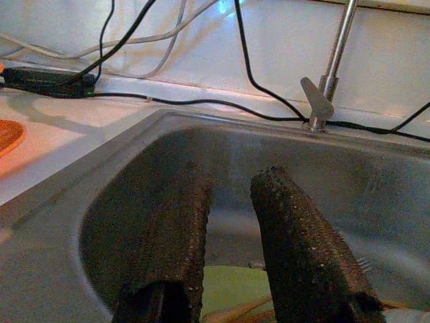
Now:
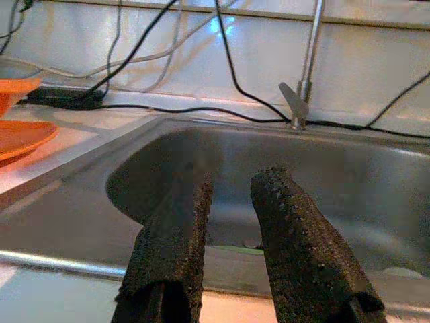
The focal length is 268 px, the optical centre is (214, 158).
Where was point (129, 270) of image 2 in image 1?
on the gripper
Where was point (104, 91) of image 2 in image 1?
[96, 76]
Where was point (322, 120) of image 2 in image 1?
[345, 121]
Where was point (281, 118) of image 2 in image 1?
[298, 116]
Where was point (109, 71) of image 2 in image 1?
[102, 53]
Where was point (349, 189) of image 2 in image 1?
[372, 202]
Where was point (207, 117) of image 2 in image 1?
[214, 112]
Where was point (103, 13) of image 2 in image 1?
out of view
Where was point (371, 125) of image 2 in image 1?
[399, 129]
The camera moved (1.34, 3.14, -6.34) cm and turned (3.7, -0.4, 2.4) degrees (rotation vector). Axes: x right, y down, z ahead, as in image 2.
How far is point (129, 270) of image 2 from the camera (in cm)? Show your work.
Same point in image 1: it moves with the camera, so can't triangulate
Estimated depth ≈ 6.2 cm
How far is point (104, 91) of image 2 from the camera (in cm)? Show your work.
Same point in image 1: (96, 76)
Lens distortion: small
Corrected for the turn = (96, 76) rotated by (-3.7, 0.4, -2.4) degrees = (97, 100)
Parallax in y = 100 - 91 = 9 px, too small to triangulate
Estimated depth ≈ 54.8 cm
